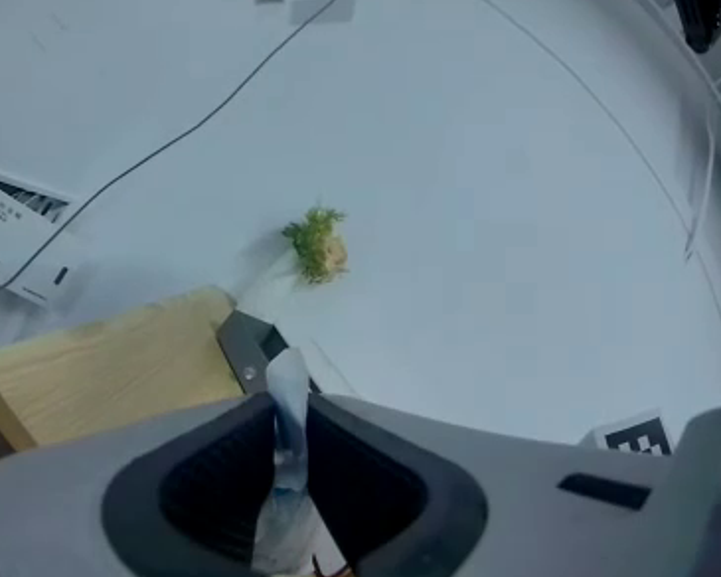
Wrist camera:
Depth of pixel (251, 342) from the viewer? Answer in a sentence.

I'd estimate 436 mm.

Depth of pixel (340, 246) from the viewer? Answer in a sentence.

I'd estimate 704 mm.

Depth of pixel (87, 111) from the viewer? Answer in a sentence.

I'd estimate 379 mm.

Depth of pixel (52, 125) from the viewer? Answer in a sentence.

I'd estimate 322 mm.

Depth of pixel (528, 289) from the viewer? Answer in a sentence.

I'd estimate 858 mm.

Depth of pixel (145, 105) from the viewer? Answer in a sentence.

I'd estimate 513 mm.

